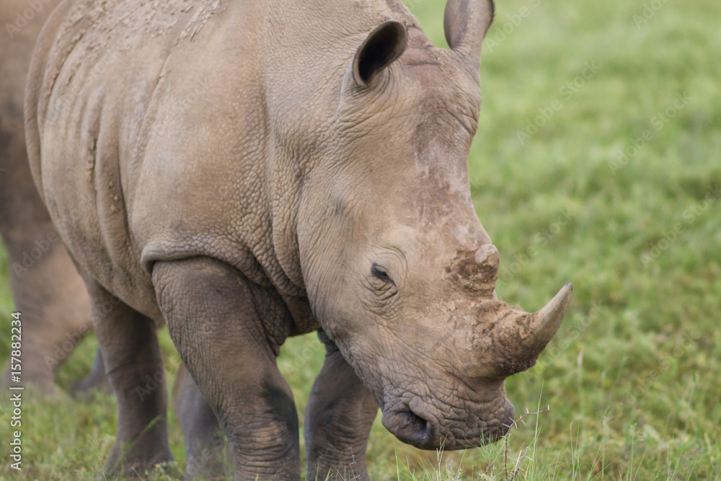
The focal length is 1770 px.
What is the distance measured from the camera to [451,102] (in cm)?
613

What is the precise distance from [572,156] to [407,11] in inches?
363

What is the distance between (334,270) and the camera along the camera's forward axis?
6.17 meters

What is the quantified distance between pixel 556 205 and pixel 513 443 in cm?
551

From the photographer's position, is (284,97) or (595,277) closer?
(284,97)

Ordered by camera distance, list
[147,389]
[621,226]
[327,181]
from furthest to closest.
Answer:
[621,226], [147,389], [327,181]

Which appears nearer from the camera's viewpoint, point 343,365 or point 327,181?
point 327,181

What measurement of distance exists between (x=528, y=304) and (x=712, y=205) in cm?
256

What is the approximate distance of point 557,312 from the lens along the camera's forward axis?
5.40 meters

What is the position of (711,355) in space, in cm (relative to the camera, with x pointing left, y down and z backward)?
(-213, 70, -1068)

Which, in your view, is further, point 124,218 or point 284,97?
point 124,218

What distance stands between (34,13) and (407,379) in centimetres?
563

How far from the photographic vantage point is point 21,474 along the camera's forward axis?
8.00 m

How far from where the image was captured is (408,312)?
573 centimetres

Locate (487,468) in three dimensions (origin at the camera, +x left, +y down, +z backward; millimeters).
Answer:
(-458, 820, -6352)

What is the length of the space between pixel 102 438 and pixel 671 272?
5116 millimetres

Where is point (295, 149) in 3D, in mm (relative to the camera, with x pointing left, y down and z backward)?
(237, -329, -6402)

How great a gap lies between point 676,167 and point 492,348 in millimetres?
9964

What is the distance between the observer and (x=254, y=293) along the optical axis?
695 cm

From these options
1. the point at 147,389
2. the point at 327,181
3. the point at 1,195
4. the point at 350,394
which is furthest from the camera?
the point at 1,195

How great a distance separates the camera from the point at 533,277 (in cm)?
1297

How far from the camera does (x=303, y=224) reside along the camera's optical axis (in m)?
6.35

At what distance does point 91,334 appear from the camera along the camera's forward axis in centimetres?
1337
